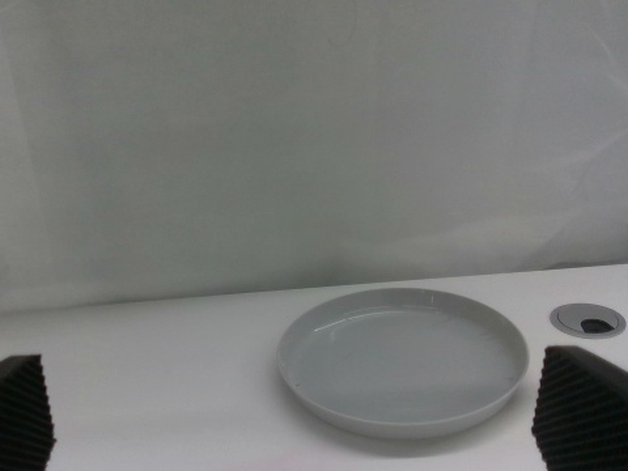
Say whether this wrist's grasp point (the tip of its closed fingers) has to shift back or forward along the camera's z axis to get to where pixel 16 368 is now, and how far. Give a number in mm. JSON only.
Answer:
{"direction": "back", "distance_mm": 18}

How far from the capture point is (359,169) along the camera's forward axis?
586 mm

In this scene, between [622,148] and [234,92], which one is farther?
[622,148]

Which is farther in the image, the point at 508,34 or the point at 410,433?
the point at 508,34

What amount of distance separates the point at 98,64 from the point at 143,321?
0.247m

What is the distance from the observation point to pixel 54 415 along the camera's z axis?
446mm

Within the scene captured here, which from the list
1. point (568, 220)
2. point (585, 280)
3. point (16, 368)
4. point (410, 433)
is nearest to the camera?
point (16, 368)

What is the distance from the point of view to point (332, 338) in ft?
1.668

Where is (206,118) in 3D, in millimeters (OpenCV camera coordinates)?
(-102, -111, 555)

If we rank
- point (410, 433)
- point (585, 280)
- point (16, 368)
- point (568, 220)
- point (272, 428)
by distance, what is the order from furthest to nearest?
point (568, 220) > point (585, 280) > point (272, 428) > point (410, 433) > point (16, 368)

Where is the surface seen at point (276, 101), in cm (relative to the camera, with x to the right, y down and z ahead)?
(-3.5, -12.6, 55.4)

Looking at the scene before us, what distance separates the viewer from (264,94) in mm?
550

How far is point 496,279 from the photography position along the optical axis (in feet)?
1.966

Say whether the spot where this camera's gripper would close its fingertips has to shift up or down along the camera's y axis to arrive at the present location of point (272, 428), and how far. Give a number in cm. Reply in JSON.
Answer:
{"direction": "down", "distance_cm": 10.3}

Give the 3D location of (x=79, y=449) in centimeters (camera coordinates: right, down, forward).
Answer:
(-16.5, 15.0, 40.8)

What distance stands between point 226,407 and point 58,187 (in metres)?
0.290

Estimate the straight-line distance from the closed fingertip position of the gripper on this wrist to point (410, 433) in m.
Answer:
0.284

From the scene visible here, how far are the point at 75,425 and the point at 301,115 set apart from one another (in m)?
0.330

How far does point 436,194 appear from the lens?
60.5cm

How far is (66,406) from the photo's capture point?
457 mm

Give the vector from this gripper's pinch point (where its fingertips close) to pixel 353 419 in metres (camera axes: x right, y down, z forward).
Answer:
(0.027, 0.087, 0.265)

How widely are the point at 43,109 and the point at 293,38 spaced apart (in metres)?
0.242

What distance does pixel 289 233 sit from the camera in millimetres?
607

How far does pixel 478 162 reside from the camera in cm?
59.7

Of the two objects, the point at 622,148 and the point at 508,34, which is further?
the point at 622,148

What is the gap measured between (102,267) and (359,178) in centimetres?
28.2

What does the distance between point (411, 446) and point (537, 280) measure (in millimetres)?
272
